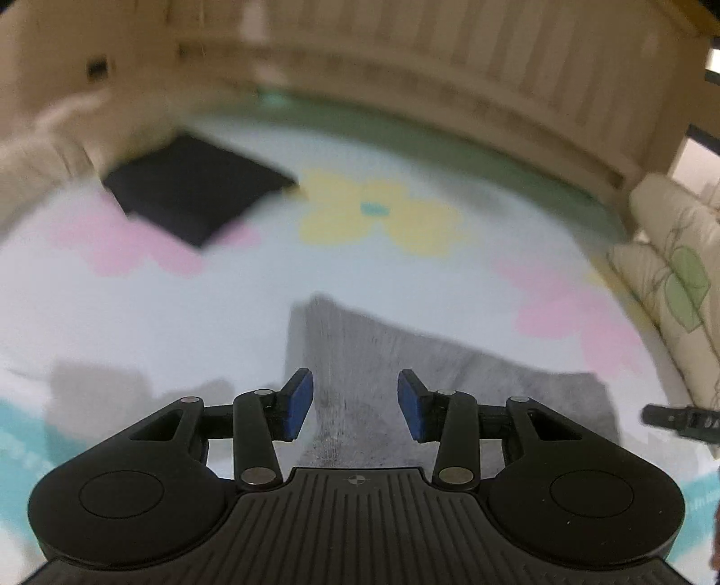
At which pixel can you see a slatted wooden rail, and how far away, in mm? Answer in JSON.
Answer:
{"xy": [450, 90], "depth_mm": 752}

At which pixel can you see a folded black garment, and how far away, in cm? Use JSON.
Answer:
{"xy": [193, 189], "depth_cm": 35.8}

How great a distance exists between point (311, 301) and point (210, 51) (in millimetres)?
851

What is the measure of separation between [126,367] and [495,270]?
44.1cm

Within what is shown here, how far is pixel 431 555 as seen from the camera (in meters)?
0.040

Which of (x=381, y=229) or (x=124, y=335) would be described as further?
(x=381, y=229)

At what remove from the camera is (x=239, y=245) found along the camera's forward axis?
1.115ft

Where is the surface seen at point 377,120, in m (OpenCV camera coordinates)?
(0.052, -0.470, 0.808)

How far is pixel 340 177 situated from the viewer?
20.83 inches

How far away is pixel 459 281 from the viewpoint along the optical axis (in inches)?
15.38

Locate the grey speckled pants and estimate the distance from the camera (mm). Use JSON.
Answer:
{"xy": [450, 373], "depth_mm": 267}

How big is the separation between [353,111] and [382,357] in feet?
2.527

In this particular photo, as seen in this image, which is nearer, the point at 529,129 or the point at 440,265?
the point at 440,265

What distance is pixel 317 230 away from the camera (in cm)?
39.7

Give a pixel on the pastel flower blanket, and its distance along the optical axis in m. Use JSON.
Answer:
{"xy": [180, 315], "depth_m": 0.252}

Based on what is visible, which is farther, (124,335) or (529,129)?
(529,129)

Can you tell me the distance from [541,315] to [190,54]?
3.400ft

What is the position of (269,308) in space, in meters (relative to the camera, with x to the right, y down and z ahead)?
(-0.077, 0.010, 0.286)

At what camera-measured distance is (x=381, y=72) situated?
0.731 metres

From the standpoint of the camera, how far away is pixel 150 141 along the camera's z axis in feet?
1.342

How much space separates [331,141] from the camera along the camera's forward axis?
25.54 inches
